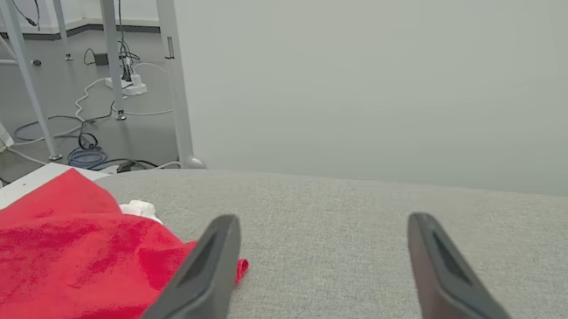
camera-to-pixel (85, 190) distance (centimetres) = 32.9
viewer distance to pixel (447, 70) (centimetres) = 62.6
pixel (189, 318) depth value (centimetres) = 7.3
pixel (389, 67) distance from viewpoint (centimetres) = 64.5
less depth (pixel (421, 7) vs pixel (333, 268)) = pixel (333, 268)
